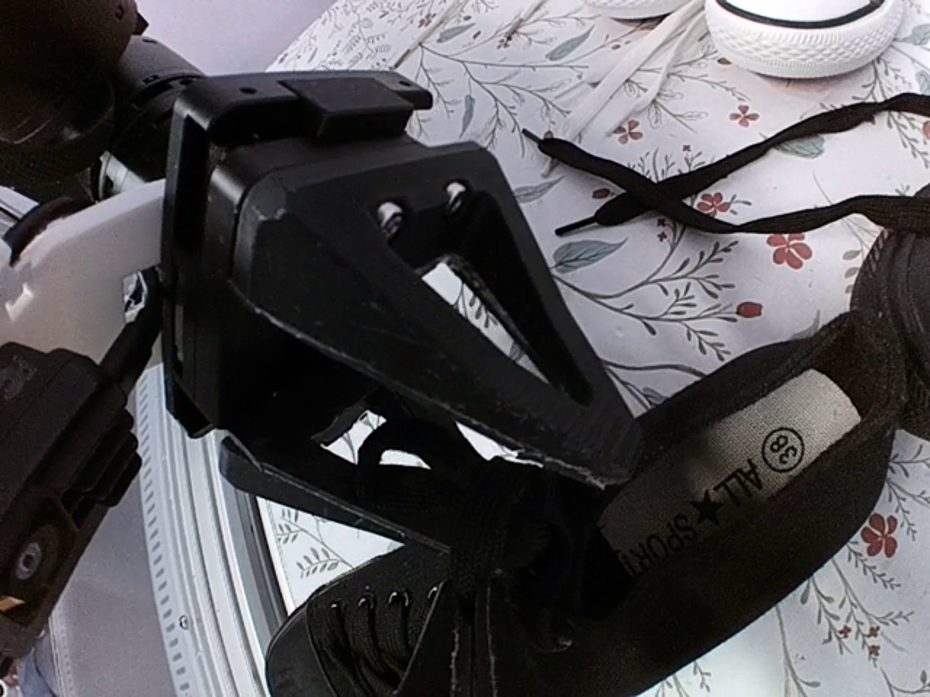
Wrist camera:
how much do i slide the jaws over and up or down so they're lined up on the shoe located at column 773, row 37
[millimetres] Digits only. Positive means right and down.
115, -135
Would the gripper still be short of the shoe located at column 773, row 37 after advancing 200 mm in the direction it points? Reply YES or NO.
NO
